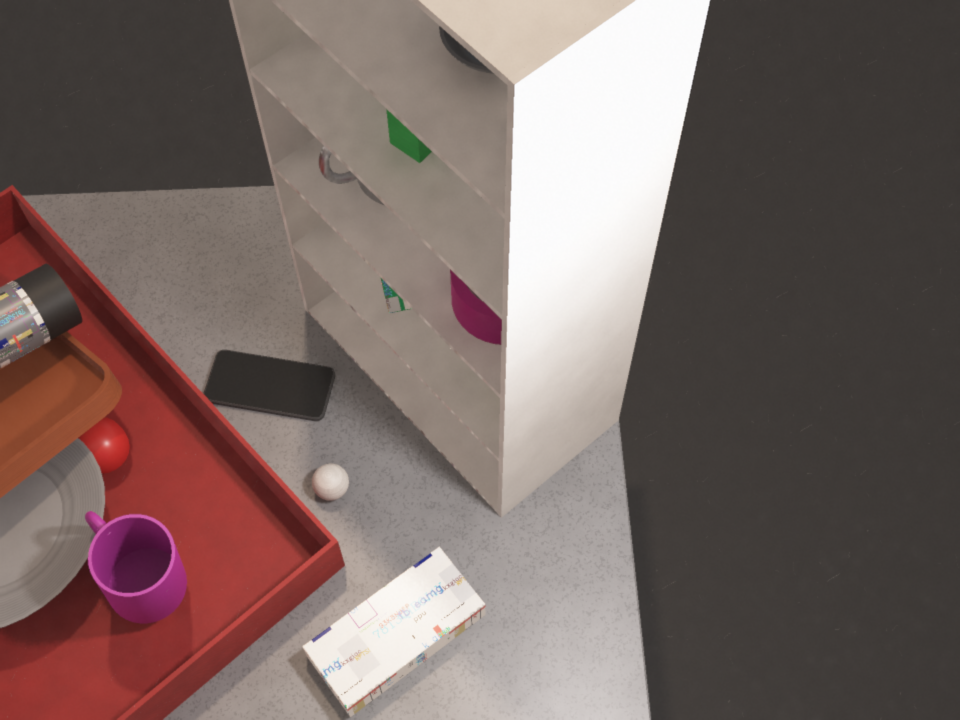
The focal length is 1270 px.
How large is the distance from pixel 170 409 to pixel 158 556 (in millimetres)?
191

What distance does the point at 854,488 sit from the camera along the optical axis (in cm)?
228.3

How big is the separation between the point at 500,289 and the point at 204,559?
0.53 metres

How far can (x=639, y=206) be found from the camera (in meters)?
1.02

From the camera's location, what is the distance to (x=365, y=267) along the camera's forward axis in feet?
4.44

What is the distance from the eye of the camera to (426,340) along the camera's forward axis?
1310 millimetres

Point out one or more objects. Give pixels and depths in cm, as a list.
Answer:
- phone [270,385]: 144.2 cm
- mug [136,566]: 130.6 cm

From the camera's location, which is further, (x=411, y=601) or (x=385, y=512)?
(x=385, y=512)

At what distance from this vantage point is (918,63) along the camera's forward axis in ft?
9.01

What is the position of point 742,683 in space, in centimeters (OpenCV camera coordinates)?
(43.8, 54.0, 211.9)

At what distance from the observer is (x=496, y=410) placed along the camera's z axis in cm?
127.2

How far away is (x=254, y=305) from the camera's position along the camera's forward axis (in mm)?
1501

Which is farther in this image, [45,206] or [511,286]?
[45,206]

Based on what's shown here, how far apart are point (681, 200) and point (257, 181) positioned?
86.8 centimetres

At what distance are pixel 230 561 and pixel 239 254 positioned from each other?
0.39 metres

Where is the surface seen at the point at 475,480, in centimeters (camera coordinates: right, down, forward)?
(-0.5, 13.2, 138.8)

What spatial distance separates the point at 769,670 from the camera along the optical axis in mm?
2129
